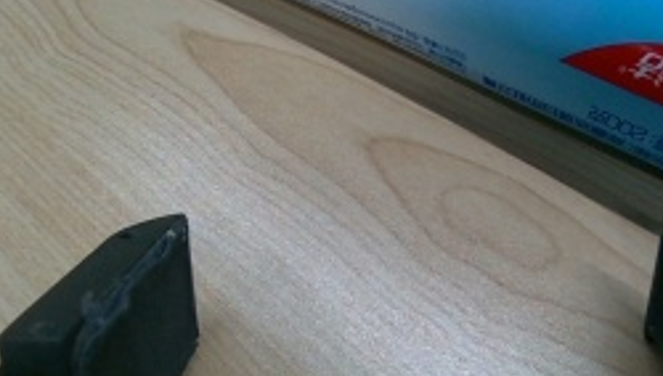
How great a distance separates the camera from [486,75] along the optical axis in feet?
0.389

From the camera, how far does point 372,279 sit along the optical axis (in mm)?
109

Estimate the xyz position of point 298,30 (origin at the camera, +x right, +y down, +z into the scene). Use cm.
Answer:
(-0.8, -4.0, 14.8)

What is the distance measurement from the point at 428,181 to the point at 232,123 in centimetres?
4.6

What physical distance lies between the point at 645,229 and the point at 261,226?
3.03 inches

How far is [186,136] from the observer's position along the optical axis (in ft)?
0.429

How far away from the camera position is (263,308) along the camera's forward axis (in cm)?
10.7

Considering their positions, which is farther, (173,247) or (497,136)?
(497,136)

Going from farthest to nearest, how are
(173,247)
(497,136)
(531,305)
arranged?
(497,136)
(531,305)
(173,247)

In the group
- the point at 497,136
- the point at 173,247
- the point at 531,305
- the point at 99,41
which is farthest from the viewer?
the point at 99,41

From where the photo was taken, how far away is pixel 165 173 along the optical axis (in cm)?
12.6

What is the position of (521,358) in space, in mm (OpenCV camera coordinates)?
(33, 30, 98)

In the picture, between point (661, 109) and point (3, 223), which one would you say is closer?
point (661, 109)

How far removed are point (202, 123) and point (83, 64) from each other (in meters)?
0.037

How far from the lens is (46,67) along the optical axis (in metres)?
0.146

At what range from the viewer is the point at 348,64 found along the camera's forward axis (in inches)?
5.51

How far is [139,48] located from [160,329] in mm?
91

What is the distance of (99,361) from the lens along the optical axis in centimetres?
6.3

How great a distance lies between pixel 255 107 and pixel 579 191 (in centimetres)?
7.3

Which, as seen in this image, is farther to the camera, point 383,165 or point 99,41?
point 99,41

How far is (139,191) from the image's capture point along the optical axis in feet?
0.404

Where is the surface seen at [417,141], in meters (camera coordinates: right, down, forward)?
(0.019, -0.010, 0.126)

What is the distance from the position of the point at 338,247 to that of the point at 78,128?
6.7cm
